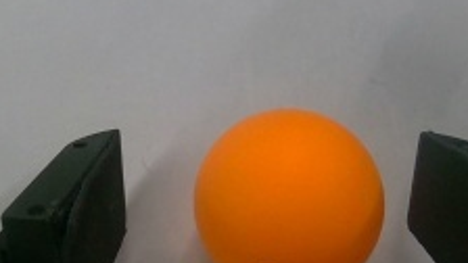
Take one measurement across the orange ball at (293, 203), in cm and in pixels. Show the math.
True size ~ 3.7 cm
Edge pixels: (195, 203), (383, 203)
Size in the image = 383 - 195 = 188 px
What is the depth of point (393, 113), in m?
0.145
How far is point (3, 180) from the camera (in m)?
0.114
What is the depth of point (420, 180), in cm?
9.4
